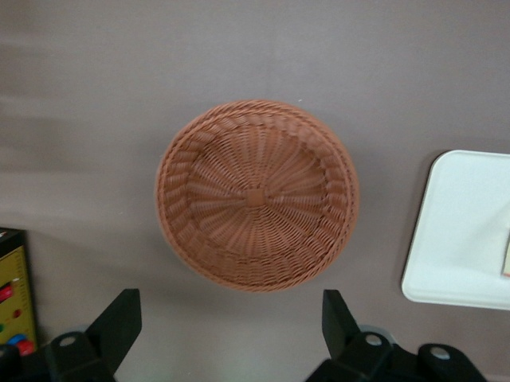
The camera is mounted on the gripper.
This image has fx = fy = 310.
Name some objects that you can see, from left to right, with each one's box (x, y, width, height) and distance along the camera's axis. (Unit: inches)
brown wicker basket: [156, 100, 203, 191], 19.2 in
white tray: [402, 150, 108, 160], 20.3 in

